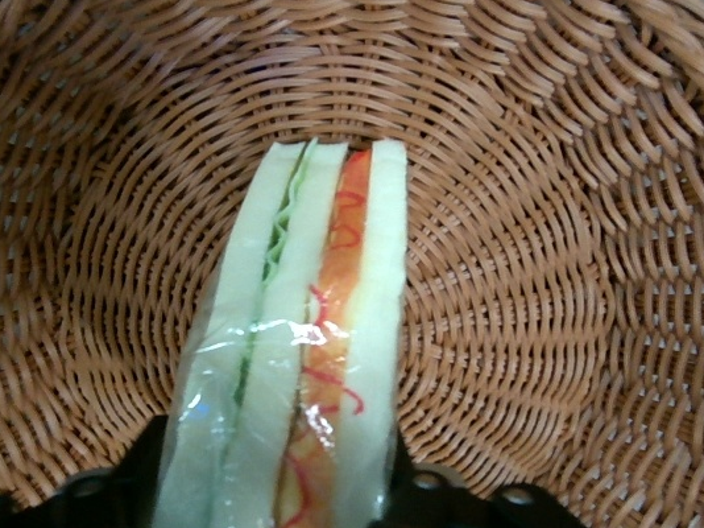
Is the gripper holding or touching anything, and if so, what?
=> The black gripper appears to be holding a sandwich in clear plastic wrap between its fingers.
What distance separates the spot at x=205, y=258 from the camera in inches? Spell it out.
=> eight inches
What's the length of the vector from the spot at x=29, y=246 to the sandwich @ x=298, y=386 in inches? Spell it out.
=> five inches
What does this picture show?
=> It shows a plastic-wrapped sandwich between black gripper parts, in front of a brown woven wicker basket.
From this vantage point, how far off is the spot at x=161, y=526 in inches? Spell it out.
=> four inches
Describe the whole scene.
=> A sandwich in clear plastic wrap is at the bottom center of the view, with white bread, a wavy green layer and an orange filling with red strands. Black gripper parts are visible on either side of it at the bottom edge. Behind it, brown woven wicker fills the background.
